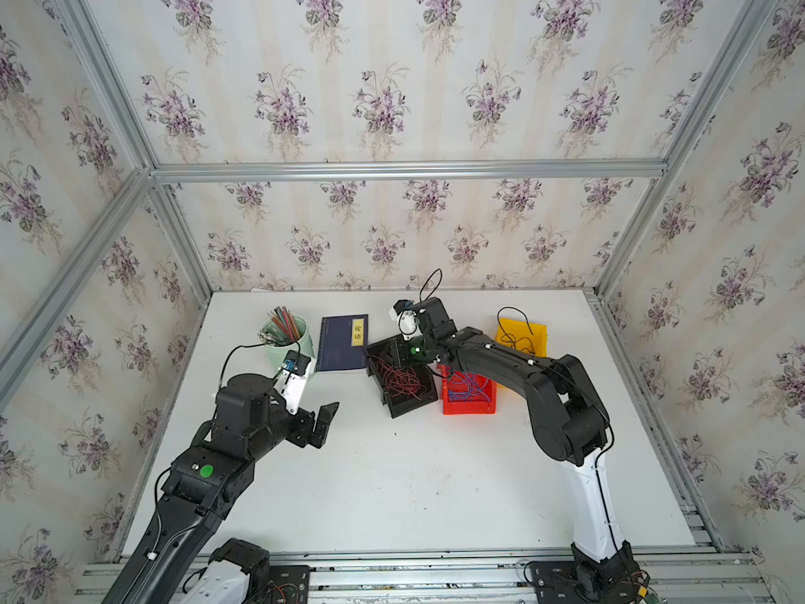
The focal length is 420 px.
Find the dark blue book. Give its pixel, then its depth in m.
(344, 341), 1.095 m
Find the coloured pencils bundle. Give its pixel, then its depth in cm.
(282, 327), 97.7 cm
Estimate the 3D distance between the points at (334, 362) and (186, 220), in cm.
54.1
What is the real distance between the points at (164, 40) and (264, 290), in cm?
63.8
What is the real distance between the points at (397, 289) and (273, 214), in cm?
41.1
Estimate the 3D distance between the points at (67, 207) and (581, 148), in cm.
106.2
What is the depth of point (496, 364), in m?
0.663
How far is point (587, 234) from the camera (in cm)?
113.7
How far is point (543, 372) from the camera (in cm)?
59.8
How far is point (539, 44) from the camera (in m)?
0.810
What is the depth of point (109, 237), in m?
0.793
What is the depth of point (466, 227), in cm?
112.9
